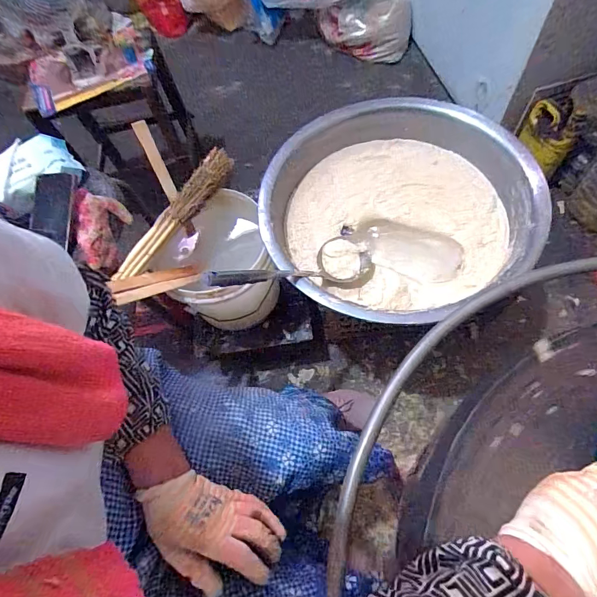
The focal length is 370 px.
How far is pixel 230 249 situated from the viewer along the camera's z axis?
853mm

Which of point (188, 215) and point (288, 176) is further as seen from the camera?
point (288, 176)

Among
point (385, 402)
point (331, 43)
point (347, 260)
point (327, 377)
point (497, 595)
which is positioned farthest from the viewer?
point (331, 43)

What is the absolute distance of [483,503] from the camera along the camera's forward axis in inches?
14.34

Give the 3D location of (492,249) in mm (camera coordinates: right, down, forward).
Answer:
(380, -97, 727)

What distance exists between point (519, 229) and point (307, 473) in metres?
0.590

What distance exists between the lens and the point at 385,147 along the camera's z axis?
89.0cm

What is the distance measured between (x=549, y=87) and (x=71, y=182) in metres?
1.235

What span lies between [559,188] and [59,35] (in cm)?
140.3

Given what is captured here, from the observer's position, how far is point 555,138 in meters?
1.021

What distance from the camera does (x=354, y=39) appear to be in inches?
58.43

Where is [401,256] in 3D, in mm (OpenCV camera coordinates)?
(210, -86, 755)

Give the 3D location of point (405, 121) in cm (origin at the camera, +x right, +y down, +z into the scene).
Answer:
(25.2, -41.6, 87.3)

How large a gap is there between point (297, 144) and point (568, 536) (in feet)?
2.557

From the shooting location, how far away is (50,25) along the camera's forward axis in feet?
2.945

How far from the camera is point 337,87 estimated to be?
156.4 cm

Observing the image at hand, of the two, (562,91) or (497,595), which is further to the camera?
(562,91)

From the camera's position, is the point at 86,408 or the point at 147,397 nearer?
the point at 86,408

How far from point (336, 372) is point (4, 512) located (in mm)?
834

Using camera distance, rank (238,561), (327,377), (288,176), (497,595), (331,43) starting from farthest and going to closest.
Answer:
1. (331,43)
2. (327,377)
3. (288,176)
4. (238,561)
5. (497,595)

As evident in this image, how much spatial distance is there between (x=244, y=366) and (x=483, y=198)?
2.340ft

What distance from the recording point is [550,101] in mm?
1019

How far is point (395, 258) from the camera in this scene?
759mm
